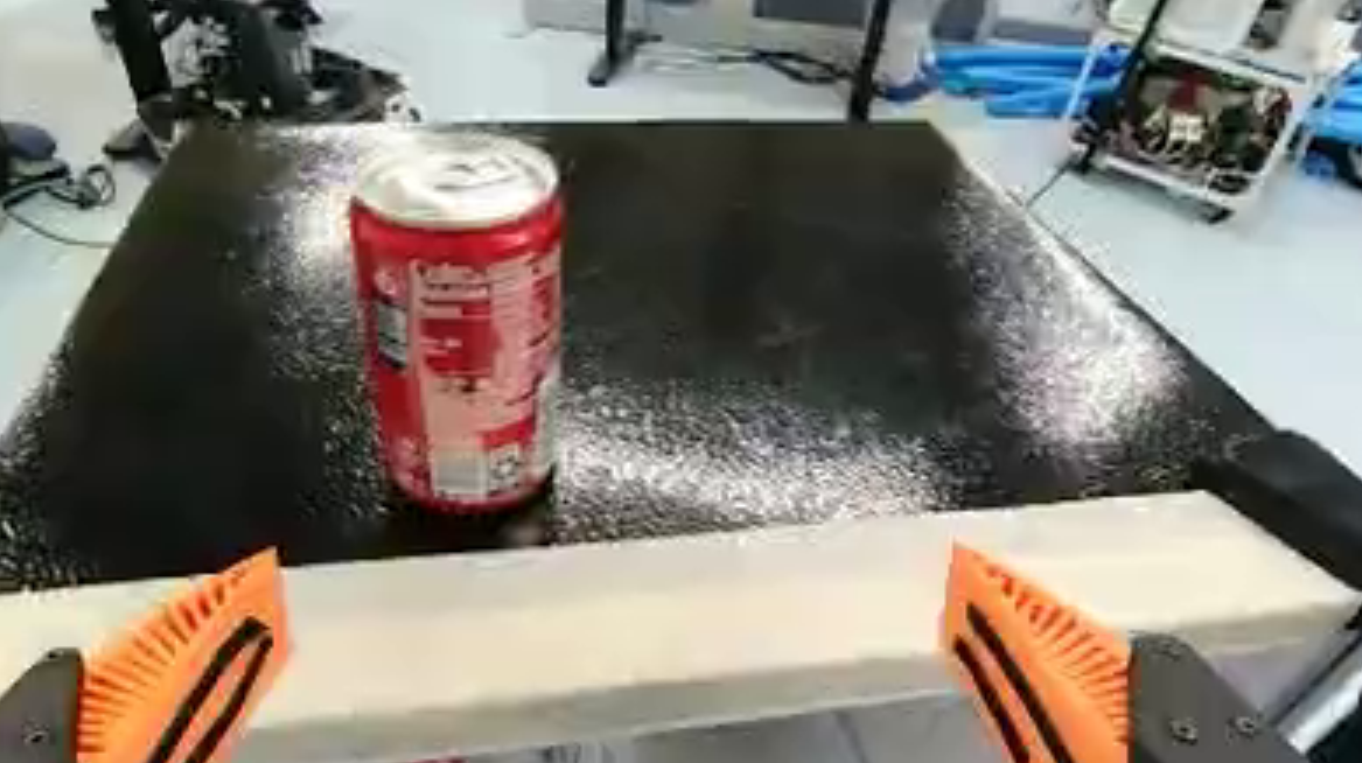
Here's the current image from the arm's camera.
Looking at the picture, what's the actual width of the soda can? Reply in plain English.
That'd be about 56 mm.

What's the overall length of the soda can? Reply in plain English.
Around 113 mm, longest side.

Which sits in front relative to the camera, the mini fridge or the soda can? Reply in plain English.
The soda can is closest.

